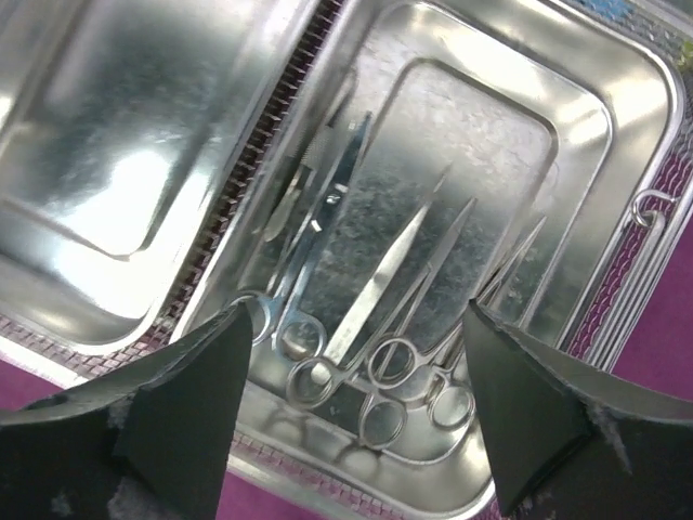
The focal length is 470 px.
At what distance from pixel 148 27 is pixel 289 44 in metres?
0.094

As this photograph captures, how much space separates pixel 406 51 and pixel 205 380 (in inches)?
8.23

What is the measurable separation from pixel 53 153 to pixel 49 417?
0.740 feet

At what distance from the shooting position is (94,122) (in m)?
0.245

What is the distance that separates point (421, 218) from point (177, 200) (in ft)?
0.422

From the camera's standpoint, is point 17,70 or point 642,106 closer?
point 642,106

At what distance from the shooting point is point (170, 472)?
9.0 centimetres

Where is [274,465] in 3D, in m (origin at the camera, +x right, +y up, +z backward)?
(-0.030, -0.085, -0.195)

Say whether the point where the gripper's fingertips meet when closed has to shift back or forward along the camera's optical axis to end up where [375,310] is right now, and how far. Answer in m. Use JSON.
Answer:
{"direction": "forward", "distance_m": 0.098}

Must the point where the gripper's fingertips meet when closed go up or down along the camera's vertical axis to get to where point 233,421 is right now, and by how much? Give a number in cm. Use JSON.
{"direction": "down", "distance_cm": 2.8}

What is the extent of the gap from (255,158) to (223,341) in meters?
0.105

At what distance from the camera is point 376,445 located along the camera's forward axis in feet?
0.807

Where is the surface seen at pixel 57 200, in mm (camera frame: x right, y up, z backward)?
(-149, 30, -245)

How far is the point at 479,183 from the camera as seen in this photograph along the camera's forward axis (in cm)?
24.9

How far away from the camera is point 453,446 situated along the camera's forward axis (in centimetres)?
24.3

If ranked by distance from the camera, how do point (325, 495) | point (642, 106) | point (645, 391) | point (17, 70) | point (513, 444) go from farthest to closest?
point (17, 70) > point (642, 106) > point (325, 495) > point (513, 444) > point (645, 391)

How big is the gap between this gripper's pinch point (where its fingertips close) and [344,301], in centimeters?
9.9

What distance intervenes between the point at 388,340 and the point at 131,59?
7.79 inches

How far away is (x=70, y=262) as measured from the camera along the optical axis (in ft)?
0.807

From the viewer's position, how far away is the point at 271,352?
0.250 m

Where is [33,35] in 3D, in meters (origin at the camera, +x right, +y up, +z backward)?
(-0.161, 0.115, -0.244)

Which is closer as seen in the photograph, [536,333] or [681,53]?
[681,53]

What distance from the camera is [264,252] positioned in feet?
0.814

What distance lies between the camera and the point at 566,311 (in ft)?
0.783

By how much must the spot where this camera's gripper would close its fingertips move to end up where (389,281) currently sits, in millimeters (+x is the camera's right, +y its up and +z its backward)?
(19, 6, -98)

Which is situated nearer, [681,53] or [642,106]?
[681,53]

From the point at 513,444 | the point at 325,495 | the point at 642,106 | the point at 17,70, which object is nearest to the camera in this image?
the point at 513,444
